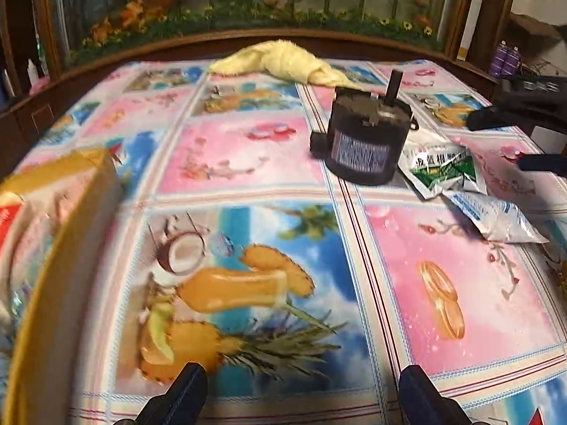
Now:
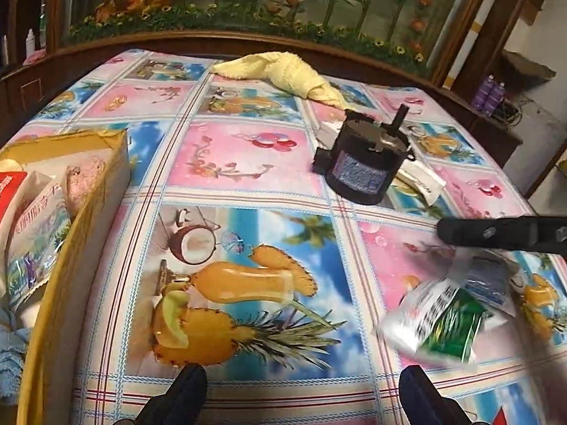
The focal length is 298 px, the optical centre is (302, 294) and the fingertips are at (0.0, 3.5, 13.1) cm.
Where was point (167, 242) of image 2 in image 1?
[155, 253]
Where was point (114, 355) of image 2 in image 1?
[103, 373]
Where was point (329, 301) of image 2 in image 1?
[328, 300]
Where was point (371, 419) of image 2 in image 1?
out of view
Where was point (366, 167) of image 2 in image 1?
[364, 144]
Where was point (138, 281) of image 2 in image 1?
[126, 297]
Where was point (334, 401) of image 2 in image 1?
[331, 416]
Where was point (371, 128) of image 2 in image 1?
[367, 102]
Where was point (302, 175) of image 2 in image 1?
[301, 163]
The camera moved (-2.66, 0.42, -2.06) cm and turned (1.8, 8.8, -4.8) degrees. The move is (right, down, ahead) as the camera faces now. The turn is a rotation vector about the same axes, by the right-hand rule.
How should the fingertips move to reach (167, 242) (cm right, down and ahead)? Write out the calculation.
Match in image 1: (155, 253)
Lens distortion: noticeable, but triangulation still works here
Without the rotation = (155, 253) rotated by (-1.8, -8.8, 4.8) degrees = (98, 244)
Disparity in x = 98 − 167 = -69 px
Pixels from centre = 98 − 302 = -204 px
Depth = (focal length × move right − pixels from centre × move ahead) / disparity = (298 × (-2.66) − (-204) × (-2.06)) / (-69) = (-792.68 − 420.24) / (-69) = -1212.92 / (-69) = 17.6 cm
Right of the camera ≈ -8.7 cm
Down from the camera ≈ -3.4 cm
Offset = (right, down, depth) − fingertips = (-8.7, -3.4, 17.6) − (0.0, 3.5, 13.1) = (-8.7, -6.9, 4.5) cm
Would closing now pinch that exact spot? no
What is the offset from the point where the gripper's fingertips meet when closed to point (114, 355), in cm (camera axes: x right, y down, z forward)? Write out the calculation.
Match in image 1: (103, 373)
Lens distortion: too large to triangulate
Estimated depth ≈ 12.5 cm
Right of the camera ≈ -9.4 cm
Down from the camera ≈ 3.0 cm
Offset = (right, down, depth) − fingertips = (-9.4, 3.0, 12.5) − (0.0, 3.5, 13.1) = (-9.4, -0.5, -0.6) cm
Would closing now pinch that exact spot? no
